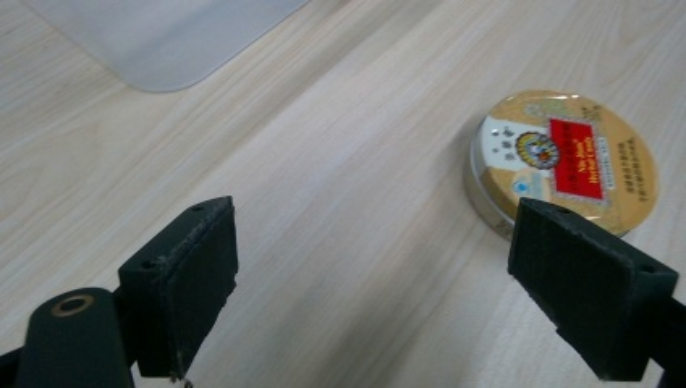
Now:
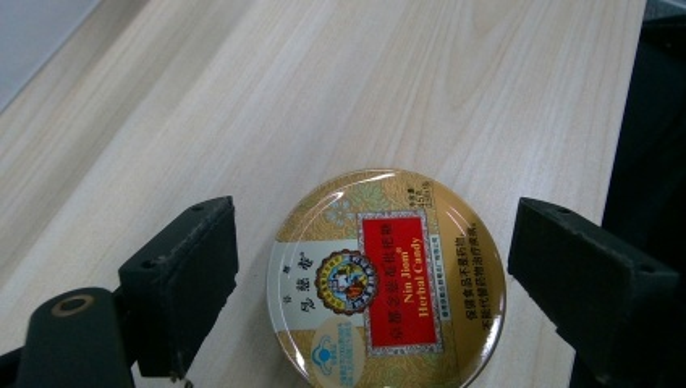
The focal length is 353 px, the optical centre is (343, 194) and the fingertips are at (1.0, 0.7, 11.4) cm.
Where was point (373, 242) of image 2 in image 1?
[557, 132]
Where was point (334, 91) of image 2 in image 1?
[509, 57]
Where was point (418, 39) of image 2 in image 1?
[575, 37]
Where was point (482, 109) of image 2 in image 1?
[626, 89]
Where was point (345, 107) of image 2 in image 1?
[516, 68]
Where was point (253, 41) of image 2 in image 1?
[450, 16]
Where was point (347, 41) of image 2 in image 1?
[520, 28]
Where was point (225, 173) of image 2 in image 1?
[426, 91]
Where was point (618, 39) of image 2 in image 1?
out of view
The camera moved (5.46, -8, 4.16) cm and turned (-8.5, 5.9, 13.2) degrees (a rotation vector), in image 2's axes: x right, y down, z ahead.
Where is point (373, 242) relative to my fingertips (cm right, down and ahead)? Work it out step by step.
In image 1: (557, 132)
Lens distortion: small
Corrected for the turn = (557, 132) rotated by (8.5, -5.9, -13.2) degrees = (494, 38)
Disparity in y = 38 - 242 = -204 px
Pixels from centre = 38 - 194 = -156 px
Depth = (focal length * move down - pixels from centre * move ahead) / disparity = (353 * (-8) - (-156) * 4.16) / (-204) = (-2824 - (-648.96)) / (-204) = -2175.04 / (-204) = 10.7 cm
Right of the camera = (x - centre x) * depth / focal length = (373 - 343) * 10.7 / 353 = 0.9 cm
Down from the camera = (y - centre y) * depth / focal length = (242 - 194) * 10.7 / 353 = 1.5 cm
Offset = (right, down, depth) - fingertips = (0.9, 1.5, 10.7) - (1.0, 0.7, 11.4) = (-0.1, 0.8, -0.7) cm
Between the fingers? yes
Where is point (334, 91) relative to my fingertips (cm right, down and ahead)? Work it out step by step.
In image 1: (509, 57)
Lens distortion: small
Corrected for the turn = (509, 57) rotated by (8.5, -5.9, -13.2) degrees = (435, -33)
Disparity in y = -33 - 91 = -124 px
Pixels from centre = -33 - 194 = -227 px
Depth = (focal length * move down - pixels from centre * move ahead) / disparity = (353 * (-8) - (-227) * 4.16) / (-124) = (-2824 - (-944.32)) / (-124) = -1879.68 / (-124) = 15.2 cm
Right of the camera = (x - centre x) * depth / focal length = (334 - 343) * 15.2 / 353 = -0.4 cm
Down from the camera = (y - centre y) * depth / focal length = (91 - 194) * 15.2 / 353 = -4.4 cm
Offset = (right, down, depth) - fingertips = (-0.4, -4.4, 15.2) - (1.0, 0.7, 11.4) = (-1.4, -5.1, 3.8) cm
Between the fingers? no
